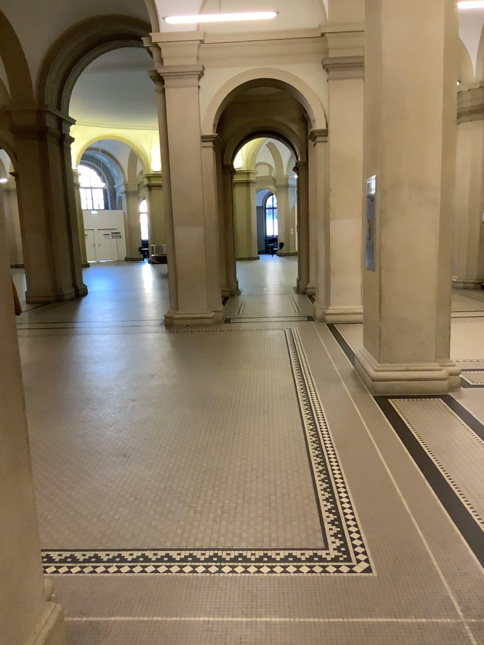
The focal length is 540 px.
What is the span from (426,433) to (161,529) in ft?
7.23

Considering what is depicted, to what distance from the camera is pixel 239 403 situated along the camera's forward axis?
4.95 meters

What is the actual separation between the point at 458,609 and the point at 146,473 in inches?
81.2

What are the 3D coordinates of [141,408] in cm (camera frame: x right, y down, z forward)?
(-91, 85, 489)

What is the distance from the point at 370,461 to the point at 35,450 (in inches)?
96.1

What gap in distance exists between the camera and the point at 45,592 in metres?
2.04

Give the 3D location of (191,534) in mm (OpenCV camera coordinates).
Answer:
(-264, 1172, 2867)

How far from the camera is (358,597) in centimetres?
234

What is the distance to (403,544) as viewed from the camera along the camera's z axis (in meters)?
2.70

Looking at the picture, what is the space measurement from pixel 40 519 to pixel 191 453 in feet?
3.87

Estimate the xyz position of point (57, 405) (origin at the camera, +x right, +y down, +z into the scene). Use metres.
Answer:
(-1.70, 0.84, 4.98)

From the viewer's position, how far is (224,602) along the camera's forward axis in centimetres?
234

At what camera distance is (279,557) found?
2.64m

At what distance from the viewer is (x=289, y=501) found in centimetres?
317

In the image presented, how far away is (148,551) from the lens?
2.72 m

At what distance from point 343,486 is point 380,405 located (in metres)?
1.58

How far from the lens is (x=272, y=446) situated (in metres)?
3.99
